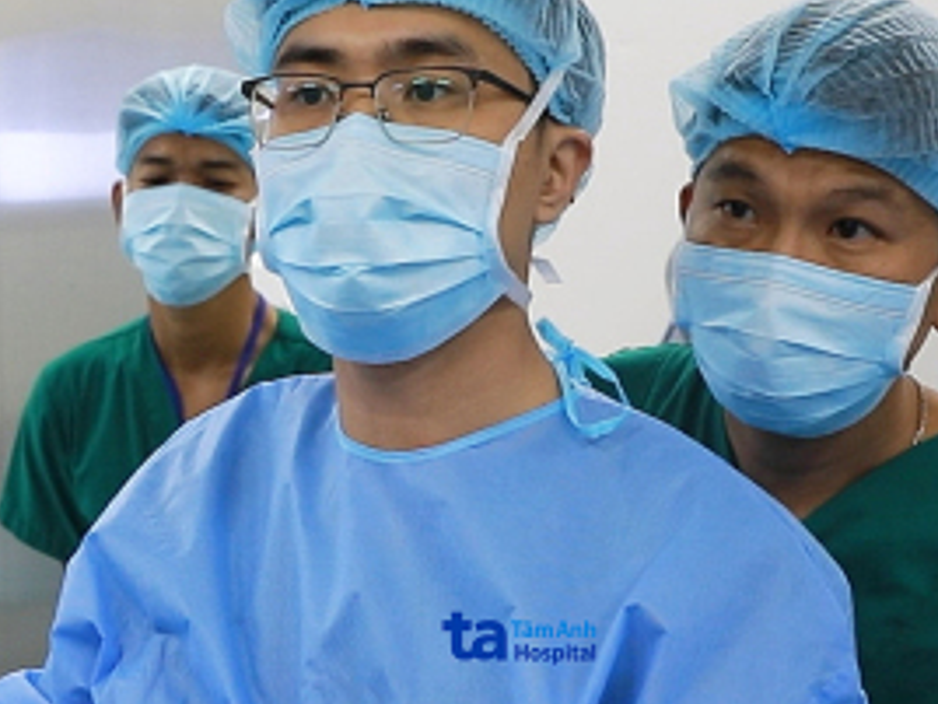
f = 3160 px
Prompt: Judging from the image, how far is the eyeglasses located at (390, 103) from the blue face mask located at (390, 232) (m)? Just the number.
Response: 0.06

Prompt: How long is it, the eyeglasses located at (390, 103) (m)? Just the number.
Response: 0.13

